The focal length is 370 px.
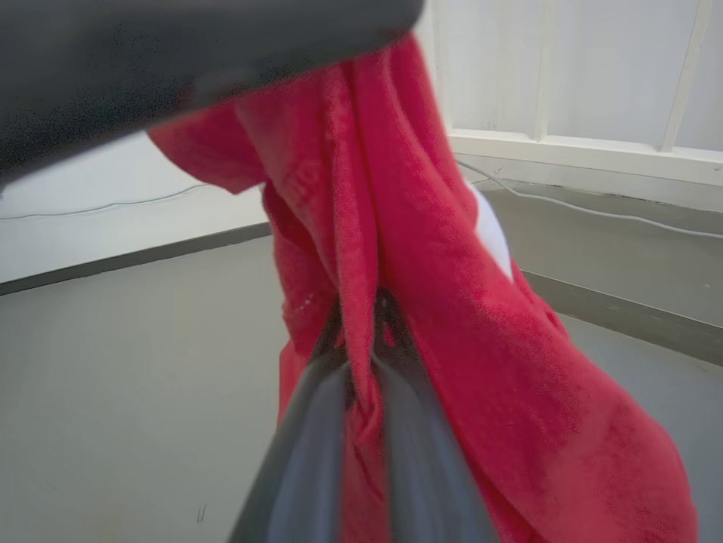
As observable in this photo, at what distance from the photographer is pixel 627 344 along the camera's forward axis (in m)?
0.610

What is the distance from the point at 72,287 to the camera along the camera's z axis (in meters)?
1.046

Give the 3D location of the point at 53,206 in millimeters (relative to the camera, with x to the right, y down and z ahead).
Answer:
(-842, -178, 955)

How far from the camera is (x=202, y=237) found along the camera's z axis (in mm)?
1076

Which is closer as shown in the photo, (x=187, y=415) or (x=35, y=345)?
(x=187, y=415)

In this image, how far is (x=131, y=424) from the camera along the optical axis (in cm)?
64.1

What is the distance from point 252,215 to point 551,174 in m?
0.812

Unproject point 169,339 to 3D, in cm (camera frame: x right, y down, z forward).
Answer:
(-42.8, 15.3, 80.1)

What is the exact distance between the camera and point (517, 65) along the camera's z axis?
0.850 meters

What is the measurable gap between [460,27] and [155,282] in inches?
39.46

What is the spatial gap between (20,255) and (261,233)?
0.700 metres

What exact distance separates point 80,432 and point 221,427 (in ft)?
0.918

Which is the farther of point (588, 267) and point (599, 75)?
point (599, 75)

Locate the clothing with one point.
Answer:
(441, 250)

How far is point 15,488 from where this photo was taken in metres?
0.570

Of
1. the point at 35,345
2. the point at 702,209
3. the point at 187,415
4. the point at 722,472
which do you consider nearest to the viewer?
the point at 722,472

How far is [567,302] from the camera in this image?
666 millimetres

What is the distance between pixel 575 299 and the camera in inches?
25.70
